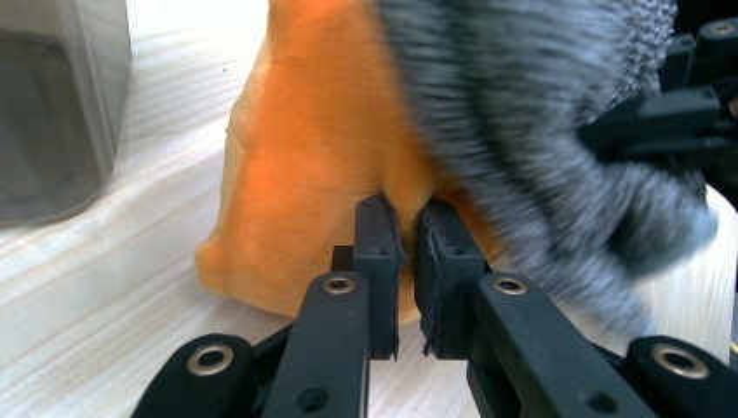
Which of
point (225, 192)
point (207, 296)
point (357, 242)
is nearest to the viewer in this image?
point (357, 242)

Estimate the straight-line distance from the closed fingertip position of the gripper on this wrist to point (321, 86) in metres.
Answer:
0.05

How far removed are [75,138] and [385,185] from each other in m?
0.11

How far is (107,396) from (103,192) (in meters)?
0.08

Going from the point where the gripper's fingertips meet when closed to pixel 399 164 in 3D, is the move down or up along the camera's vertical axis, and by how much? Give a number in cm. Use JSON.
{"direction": "up", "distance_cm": 1.8}

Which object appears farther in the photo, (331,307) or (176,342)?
(176,342)

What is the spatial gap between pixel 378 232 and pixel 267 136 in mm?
56

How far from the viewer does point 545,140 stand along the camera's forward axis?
96mm

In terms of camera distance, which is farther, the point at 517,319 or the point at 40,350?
the point at 40,350

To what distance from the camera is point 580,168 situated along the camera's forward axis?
3.87 inches

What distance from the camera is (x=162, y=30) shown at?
0.23 metres

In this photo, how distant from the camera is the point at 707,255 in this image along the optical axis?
27.3 centimetres

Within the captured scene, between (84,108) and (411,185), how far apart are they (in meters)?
0.11

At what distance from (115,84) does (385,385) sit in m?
0.17

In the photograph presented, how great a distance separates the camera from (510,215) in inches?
4.09

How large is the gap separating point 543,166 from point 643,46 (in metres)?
0.04

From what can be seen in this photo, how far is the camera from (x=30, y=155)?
11.8cm

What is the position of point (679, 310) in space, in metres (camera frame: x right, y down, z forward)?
(0.191, 0.063, 0.228)

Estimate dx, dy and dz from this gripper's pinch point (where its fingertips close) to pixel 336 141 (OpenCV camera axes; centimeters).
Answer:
(-2.0, -2.7, 0.6)

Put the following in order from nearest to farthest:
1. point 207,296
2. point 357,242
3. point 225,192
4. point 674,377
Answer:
point 674,377 → point 357,242 → point 225,192 → point 207,296

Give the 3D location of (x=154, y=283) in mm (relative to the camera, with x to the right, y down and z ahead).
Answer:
(-82, 29, 145)

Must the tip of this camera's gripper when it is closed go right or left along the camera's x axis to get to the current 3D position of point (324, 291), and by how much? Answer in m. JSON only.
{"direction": "left", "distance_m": 0.019}

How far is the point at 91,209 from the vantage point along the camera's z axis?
154 mm

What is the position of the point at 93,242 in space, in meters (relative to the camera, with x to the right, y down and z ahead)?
(-0.107, 0.014, 0.146)

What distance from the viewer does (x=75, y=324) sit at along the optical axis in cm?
12.9

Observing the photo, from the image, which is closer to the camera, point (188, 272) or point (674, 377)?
point (674, 377)

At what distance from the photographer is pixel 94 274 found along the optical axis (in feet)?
0.46
